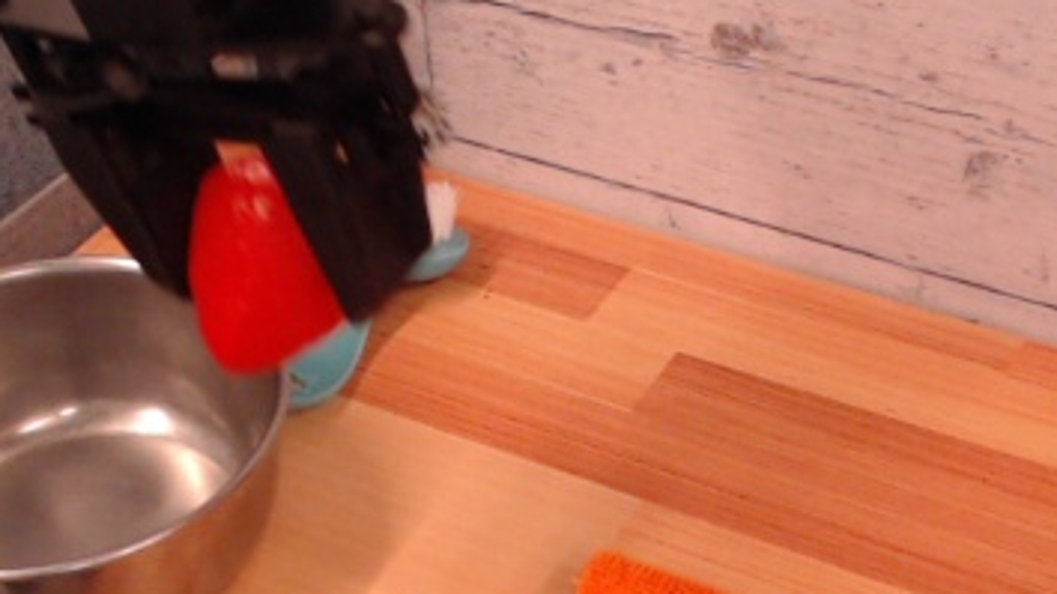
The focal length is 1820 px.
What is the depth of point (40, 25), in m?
0.355
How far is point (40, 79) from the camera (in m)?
0.377
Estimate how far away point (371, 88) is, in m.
0.346
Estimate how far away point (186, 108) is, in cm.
36.0
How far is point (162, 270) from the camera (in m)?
0.391
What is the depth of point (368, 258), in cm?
36.0
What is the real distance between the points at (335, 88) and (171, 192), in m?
0.068
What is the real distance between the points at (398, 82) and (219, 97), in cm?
4.4
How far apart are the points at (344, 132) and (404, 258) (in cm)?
4.3
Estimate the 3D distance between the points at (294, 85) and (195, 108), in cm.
2.2
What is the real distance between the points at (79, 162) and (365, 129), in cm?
7.0
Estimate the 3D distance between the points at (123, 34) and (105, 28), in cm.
0.4
